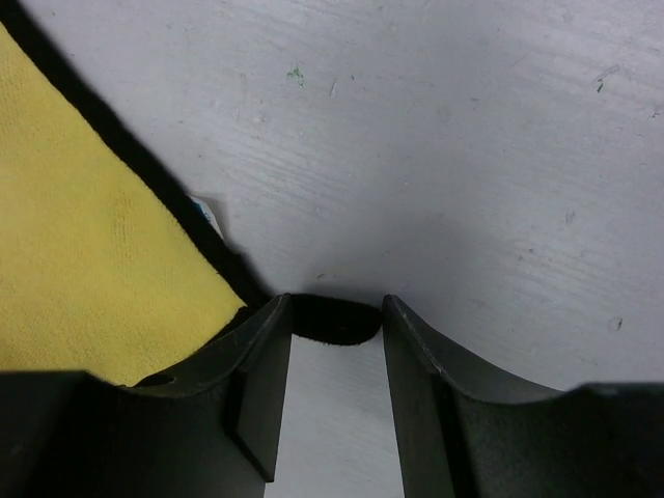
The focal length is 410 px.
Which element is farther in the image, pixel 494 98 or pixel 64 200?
pixel 64 200

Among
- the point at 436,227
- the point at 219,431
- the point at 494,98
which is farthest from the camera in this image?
the point at 436,227

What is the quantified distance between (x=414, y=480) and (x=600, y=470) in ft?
0.217

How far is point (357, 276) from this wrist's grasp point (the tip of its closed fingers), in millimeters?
13

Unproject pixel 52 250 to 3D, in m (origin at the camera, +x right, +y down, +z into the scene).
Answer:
(-0.130, -0.002, 0.182)

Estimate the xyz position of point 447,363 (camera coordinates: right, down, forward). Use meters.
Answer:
(0.023, 0.023, 0.086)

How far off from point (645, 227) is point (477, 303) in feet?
0.178

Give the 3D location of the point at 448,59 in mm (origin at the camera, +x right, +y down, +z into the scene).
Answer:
(31, -55, 114)

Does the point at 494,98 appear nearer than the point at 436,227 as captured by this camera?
Yes

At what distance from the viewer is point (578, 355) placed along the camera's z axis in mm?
141

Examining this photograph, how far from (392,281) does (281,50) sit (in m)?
0.084

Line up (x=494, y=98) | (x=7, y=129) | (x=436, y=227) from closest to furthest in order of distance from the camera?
(x=494, y=98)
(x=436, y=227)
(x=7, y=129)

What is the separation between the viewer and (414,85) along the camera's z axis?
0.119 metres

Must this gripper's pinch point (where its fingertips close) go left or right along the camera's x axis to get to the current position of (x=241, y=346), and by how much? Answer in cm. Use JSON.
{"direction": "left", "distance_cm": 2.2}

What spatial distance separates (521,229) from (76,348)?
0.210 meters

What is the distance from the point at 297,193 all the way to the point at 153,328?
10.0 cm

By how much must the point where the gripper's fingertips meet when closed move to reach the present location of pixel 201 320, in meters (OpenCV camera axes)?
(-0.058, 0.010, 0.026)

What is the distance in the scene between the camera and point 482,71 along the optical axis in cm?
11.3

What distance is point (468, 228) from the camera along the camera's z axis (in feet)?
0.435

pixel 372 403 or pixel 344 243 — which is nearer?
pixel 344 243

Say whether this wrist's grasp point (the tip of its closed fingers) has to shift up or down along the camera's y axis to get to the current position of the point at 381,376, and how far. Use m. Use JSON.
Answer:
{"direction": "down", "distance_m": 0.031}

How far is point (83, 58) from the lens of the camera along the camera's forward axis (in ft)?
0.466

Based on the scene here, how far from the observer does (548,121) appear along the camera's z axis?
114 mm

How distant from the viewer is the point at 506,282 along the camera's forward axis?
13.7 cm

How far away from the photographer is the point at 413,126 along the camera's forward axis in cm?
12.4

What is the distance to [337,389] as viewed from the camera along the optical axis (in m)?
0.175
